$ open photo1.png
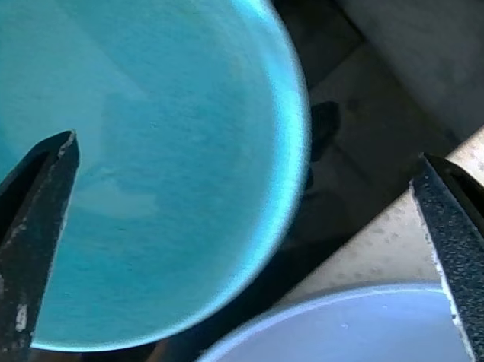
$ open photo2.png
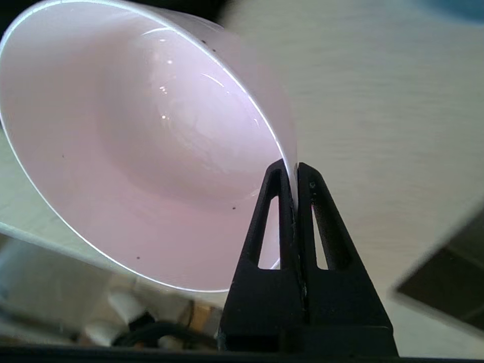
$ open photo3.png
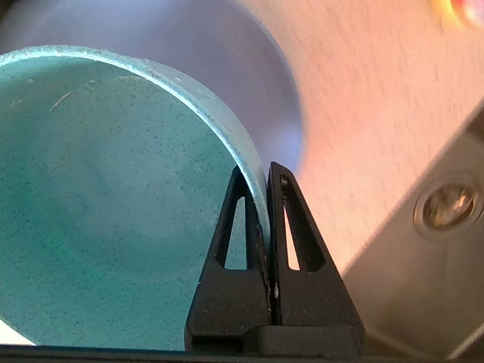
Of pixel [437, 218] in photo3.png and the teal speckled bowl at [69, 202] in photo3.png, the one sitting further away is pixel [437, 218] in photo3.png.
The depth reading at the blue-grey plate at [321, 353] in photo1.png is 0.207 m.
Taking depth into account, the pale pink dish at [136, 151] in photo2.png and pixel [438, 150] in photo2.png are 0.251 m apart.
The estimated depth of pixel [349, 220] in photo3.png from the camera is 0.285 m.
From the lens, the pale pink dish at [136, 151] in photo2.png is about 0.195 m away.
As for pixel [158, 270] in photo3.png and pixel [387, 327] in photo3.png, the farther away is pixel [387, 327] in photo3.png.
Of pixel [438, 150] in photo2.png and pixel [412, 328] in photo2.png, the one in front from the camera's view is pixel [438, 150] in photo2.png.
